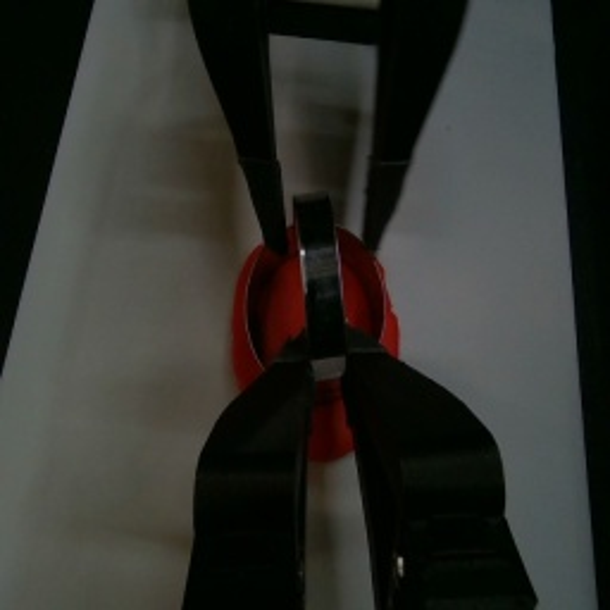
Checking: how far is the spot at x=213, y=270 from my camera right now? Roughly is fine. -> about 17 centimetres
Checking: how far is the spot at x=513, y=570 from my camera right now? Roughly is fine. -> about 6 centimetres
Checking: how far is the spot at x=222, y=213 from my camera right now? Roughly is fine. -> about 18 centimetres
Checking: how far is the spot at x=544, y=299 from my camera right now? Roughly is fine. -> about 17 centimetres
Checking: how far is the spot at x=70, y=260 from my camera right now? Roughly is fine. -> about 17 centimetres
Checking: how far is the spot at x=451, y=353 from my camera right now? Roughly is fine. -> about 17 centimetres
